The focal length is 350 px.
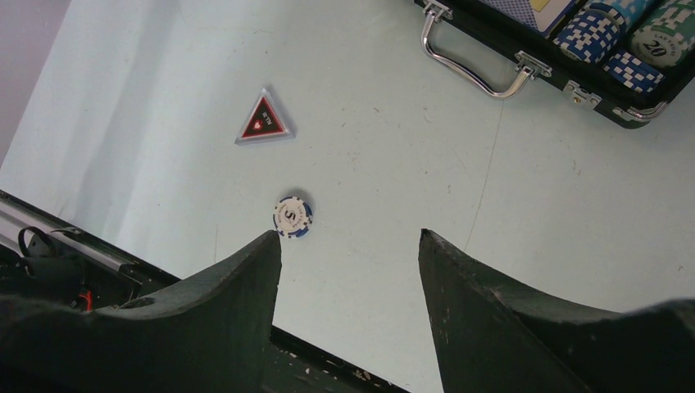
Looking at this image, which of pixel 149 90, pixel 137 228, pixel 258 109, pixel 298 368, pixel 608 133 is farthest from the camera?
pixel 149 90

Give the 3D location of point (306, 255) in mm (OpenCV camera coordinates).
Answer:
(-44, 58, 360)

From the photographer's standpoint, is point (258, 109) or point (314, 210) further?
point (258, 109)

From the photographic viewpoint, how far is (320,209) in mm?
363

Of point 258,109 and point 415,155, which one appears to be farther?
point 258,109

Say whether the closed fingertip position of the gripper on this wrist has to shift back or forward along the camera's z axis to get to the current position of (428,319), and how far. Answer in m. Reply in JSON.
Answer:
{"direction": "forward", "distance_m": 0.165}

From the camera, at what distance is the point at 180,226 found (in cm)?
41.4

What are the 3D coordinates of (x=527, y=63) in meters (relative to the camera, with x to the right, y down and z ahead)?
(0.149, -0.114, 0.296)

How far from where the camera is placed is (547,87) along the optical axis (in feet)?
1.038

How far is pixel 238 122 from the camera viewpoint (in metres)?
0.413

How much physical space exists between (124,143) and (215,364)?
487mm

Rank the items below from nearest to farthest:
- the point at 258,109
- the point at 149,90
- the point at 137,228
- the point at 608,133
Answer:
the point at 608,133 < the point at 258,109 < the point at 137,228 < the point at 149,90

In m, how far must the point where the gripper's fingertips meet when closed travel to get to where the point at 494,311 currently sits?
0.084

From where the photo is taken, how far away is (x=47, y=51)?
0.552 m

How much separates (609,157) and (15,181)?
29.66 inches

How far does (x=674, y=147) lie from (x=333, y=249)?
0.300 meters

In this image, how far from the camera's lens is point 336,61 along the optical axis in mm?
388

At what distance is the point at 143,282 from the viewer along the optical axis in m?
0.413

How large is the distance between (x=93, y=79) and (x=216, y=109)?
233 mm

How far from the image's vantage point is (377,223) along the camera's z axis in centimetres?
34.3

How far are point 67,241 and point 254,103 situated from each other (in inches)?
12.12

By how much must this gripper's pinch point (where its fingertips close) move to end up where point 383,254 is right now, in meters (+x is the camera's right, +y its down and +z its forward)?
(0.032, 0.036, 0.187)

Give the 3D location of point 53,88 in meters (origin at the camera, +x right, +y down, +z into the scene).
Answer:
(-0.452, -0.168, 0.531)

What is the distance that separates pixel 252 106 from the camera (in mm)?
411

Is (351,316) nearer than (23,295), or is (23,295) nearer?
(351,316)

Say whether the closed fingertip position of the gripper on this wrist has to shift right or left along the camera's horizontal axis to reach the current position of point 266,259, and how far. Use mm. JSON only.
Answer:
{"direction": "left", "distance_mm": 28}

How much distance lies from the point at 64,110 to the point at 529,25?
2.021 ft
